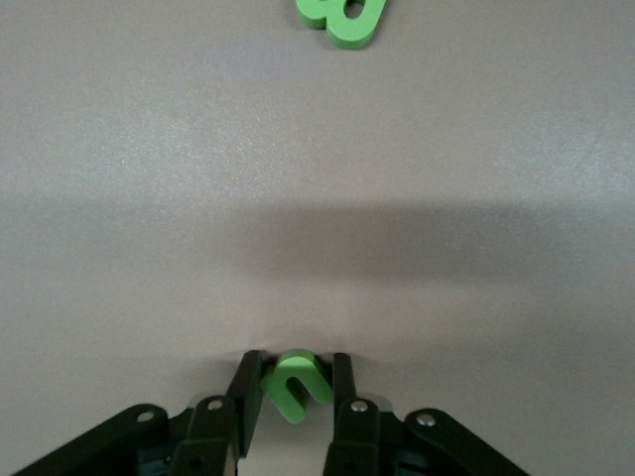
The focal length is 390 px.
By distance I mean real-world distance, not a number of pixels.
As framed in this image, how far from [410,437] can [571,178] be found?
0.368 feet

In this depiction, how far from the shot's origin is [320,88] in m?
0.143

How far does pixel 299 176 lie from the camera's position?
147 millimetres

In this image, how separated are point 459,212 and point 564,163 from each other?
0.043 meters

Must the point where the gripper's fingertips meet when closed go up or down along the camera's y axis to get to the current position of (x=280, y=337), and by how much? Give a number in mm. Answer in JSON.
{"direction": "up", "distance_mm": 24}

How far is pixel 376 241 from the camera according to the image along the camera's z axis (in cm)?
14.9

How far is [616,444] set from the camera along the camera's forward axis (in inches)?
6.12

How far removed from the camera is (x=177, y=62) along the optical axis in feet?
0.468

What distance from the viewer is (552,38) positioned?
0.458ft

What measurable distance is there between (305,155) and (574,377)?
0.139m

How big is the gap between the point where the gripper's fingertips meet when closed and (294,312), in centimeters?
3.7

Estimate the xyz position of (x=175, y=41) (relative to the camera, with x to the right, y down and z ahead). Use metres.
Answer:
(-0.054, -0.075, 0.142)

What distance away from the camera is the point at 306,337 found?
15.3 centimetres

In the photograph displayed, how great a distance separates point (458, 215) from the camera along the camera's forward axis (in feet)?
0.482

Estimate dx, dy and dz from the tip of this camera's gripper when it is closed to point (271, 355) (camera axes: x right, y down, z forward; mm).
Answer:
(-9, -17, -10)

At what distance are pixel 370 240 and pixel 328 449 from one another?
7.9 cm

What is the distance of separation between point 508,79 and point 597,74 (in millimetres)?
33

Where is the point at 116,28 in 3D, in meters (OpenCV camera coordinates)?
(-0.076, -0.080, 0.142)

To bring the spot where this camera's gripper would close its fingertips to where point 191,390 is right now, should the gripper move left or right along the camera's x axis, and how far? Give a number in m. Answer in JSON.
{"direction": "left", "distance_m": 0.042}

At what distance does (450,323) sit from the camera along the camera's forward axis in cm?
15.1

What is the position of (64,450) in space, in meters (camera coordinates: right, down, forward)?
(-0.063, 0.052, 0.095)

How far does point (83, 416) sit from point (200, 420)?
0.271ft
